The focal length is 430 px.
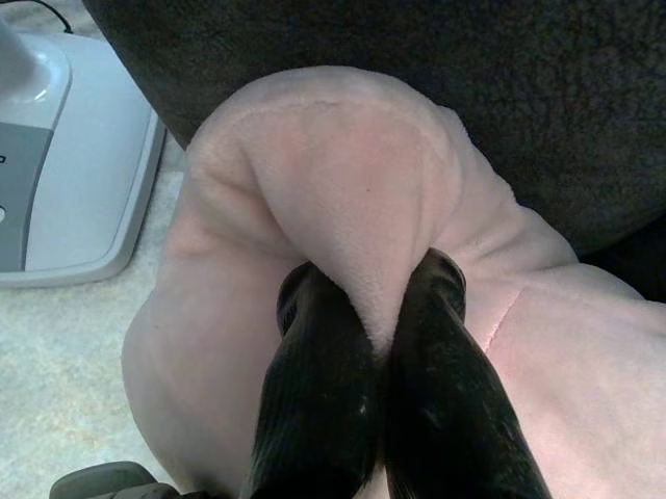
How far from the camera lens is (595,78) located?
0.106 m

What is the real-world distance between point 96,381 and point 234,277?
30.1cm

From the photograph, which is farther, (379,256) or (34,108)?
(34,108)

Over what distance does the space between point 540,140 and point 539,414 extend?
75mm

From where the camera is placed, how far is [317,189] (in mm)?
67

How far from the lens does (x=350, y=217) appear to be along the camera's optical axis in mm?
64

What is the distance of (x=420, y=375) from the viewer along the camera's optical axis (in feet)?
0.186

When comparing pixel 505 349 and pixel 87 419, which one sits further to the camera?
pixel 87 419

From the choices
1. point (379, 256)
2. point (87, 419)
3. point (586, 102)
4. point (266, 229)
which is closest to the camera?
point (379, 256)

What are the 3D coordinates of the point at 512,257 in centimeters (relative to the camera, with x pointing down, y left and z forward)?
(0.3, -4.7, 11.4)

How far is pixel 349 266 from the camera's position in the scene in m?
0.062

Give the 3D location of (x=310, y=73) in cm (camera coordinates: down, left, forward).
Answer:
(-3.0, 0.5, 7.4)

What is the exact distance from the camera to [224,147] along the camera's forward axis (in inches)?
3.11

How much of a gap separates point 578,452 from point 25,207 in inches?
15.50

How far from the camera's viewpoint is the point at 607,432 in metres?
0.095

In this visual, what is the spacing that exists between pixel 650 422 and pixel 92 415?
0.365 metres

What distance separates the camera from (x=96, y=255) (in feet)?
1.130

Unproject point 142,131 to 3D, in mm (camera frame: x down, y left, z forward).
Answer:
(-105, 180, 385)

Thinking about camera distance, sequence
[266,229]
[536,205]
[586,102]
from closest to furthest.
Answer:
[266,229]
[586,102]
[536,205]

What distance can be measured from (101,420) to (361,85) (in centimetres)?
36.1

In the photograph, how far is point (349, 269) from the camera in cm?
6.2

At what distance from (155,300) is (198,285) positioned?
1.9 centimetres

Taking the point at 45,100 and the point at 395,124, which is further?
the point at 45,100
